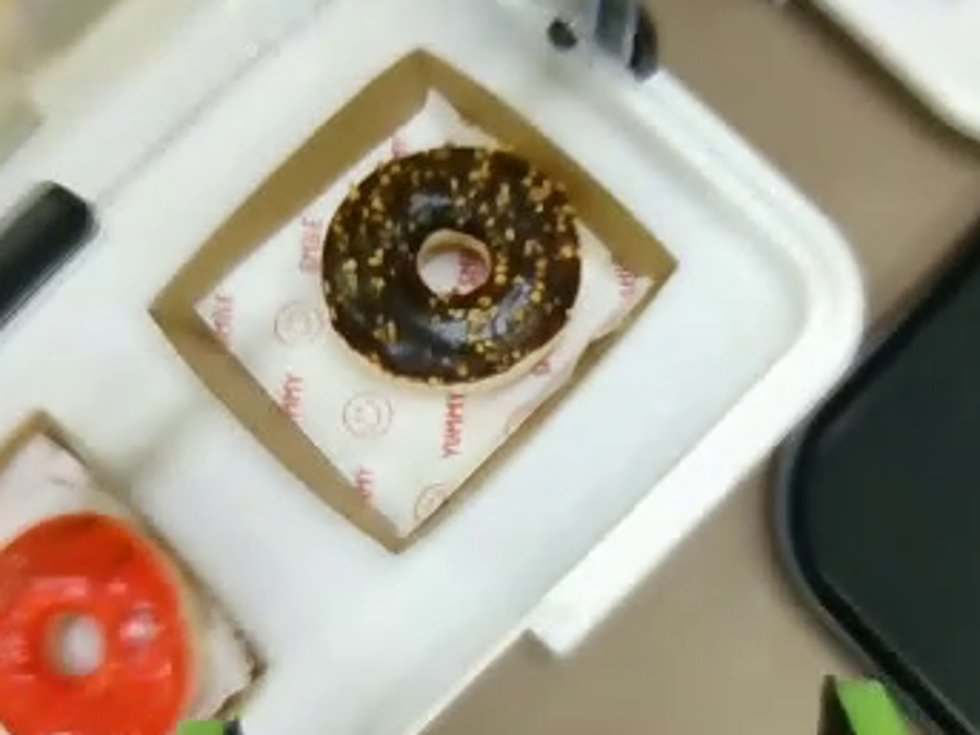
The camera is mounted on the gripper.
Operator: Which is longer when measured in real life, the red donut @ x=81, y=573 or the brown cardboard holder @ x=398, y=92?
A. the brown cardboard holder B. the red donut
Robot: A
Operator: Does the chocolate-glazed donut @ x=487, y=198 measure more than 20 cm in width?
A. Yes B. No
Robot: B
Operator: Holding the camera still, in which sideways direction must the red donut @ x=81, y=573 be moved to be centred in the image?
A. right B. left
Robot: A
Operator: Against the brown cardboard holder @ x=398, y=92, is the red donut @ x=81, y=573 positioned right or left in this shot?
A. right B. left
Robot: B
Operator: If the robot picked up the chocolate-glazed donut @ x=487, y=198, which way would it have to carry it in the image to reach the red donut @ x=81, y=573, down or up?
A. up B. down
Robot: B
